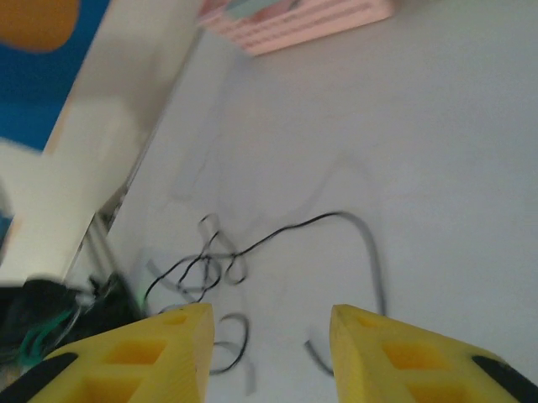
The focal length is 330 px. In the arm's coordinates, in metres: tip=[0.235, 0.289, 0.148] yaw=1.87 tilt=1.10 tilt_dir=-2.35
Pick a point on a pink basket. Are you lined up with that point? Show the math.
Pink basket: pixel (288, 23)
Where the gripper would land, going straight down: (435, 338)
Error right in the picture ≈ -0.067 m
Error up in the picture ≈ 0.284 m
Picture right, in the arm's axes = (cos(yaw), sin(yaw)) = (cos(1.87), sin(1.87)) = (-0.295, 0.956)
Picture up, in the arm's axes = (-sin(yaw), cos(yaw)) = (-0.956, -0.295)
Move = error right × picture right + error up × picture up = -0.067 × (-0.295, 0.956) + 0.284 × (-0.956, -0.295) = (-0.252, -0.148) m
New position = tip + move = (0.235, 0.289) + (-0.252, -0.148) = (-0.017, 0.141) m
Distance to move = √((-0.252)² + (-0.148)²) = 0.292 m
Lined up (within 0.02 m)? 0.292 ≥ 0.02, so no
